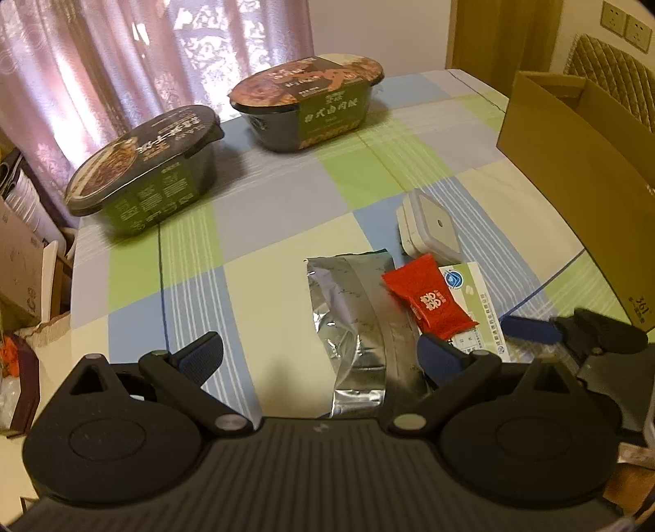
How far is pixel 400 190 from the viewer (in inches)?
13.07

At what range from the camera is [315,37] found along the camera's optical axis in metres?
1.016

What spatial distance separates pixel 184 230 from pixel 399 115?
0.349 metres

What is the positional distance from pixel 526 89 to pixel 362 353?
1.175 ft

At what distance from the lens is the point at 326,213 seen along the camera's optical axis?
32.1 centimetres

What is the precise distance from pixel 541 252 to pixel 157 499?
36.4 cm

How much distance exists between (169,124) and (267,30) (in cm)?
104.1

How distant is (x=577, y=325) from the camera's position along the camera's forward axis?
0.158 m

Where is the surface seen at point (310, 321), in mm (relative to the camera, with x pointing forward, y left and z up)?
(257, 10, -51)

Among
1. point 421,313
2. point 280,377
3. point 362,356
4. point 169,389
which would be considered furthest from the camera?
point 280,377

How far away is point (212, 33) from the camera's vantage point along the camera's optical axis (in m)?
0.908

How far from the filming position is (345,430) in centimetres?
5.8

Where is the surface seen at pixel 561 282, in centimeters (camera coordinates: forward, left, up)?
(25.1, -25.5, -2.2)

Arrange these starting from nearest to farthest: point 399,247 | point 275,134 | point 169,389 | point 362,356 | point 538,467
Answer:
point 538,467
point 169,389
point 362,356
point 399,247
point 275,134

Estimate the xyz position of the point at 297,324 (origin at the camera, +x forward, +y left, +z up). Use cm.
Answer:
(25.6, 2.0, -5.4)

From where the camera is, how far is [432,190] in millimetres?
330

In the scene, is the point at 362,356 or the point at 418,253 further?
the point at 418,253

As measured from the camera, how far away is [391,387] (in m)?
0.171

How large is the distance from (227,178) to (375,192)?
7.32 inches

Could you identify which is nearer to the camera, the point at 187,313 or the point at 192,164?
the point at 187,313

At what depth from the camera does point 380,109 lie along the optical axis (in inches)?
17.07

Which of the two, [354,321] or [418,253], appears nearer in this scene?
[354,321]

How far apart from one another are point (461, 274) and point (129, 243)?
363 millimetres
